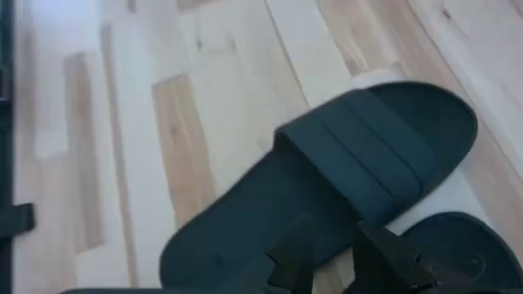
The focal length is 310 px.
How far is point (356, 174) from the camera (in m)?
0.175
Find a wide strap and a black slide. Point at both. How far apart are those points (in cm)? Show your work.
Wide strap: at (350, 136), depth ≈ 18.8 cm
Black slide: at (364, 155), depth ≈ 18.1 cm
Offset in the image plane ≈ 1.4 cm
Depth offset = 18.8 - 18.1 = 0.7 cm
Distance = √(offset in the image plane² + depth offset²) = √(1.4² + 0.7²) = 1.6 cm
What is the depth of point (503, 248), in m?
0.185
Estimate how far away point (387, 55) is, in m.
0.271
